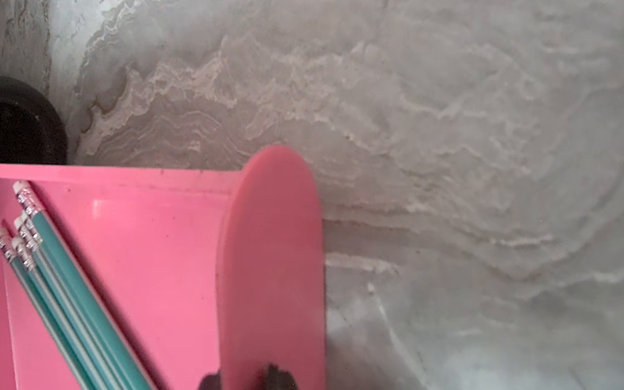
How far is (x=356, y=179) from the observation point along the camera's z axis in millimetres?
118

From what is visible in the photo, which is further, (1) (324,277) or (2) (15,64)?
(2) (15,64)

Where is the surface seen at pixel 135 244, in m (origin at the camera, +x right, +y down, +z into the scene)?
(-0.067, 0.017, 0.150)

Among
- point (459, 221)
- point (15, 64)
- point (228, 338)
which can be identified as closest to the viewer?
point (228, 338)

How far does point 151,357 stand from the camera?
0.15m

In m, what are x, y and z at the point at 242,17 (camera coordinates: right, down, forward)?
(-0.023, -0.055, 0.131)

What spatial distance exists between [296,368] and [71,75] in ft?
0.57

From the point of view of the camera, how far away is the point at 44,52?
206 millimetres

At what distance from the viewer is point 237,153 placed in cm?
14.1

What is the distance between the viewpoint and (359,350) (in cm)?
12.7

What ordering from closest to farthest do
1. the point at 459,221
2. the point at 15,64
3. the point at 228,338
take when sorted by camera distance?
the point at 228,338
the point at 459,221
the point at 15,64

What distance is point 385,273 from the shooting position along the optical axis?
11.8cm

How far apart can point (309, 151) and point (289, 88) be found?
19 millimetres

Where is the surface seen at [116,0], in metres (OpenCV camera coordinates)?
(-0.085, -0.079, 0.165)

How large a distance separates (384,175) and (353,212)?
0.01 meters

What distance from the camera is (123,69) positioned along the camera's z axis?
169mm

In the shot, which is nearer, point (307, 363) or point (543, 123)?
point (543, 123)

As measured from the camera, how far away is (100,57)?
17.7 centimetres

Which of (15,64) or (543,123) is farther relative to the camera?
(15,64)

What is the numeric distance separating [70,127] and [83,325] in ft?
0.32

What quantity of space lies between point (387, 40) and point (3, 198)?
19.1 centimetres

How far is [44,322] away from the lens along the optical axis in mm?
174
